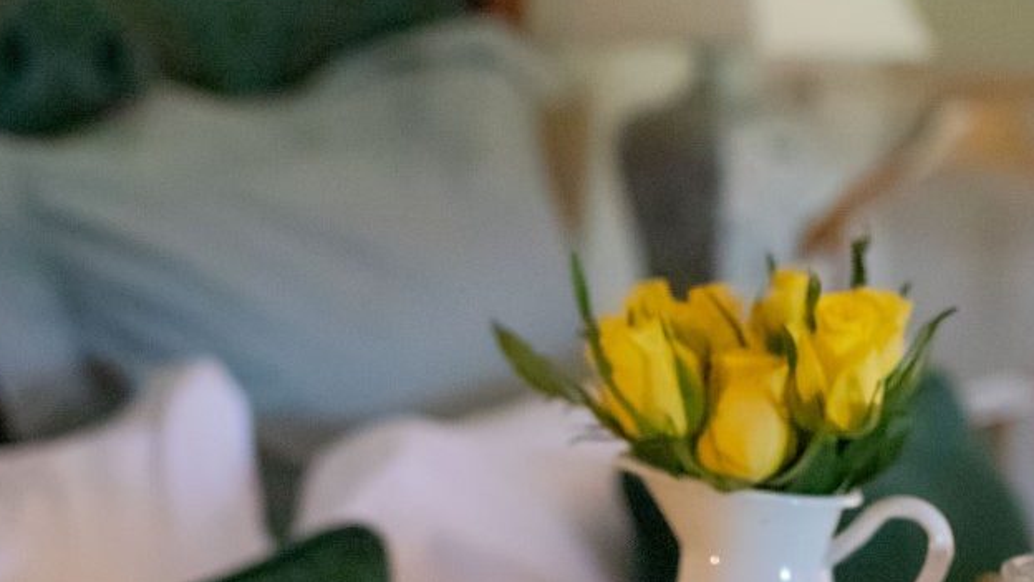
the white pillow near (504, 571) depth value ... 1.5 m
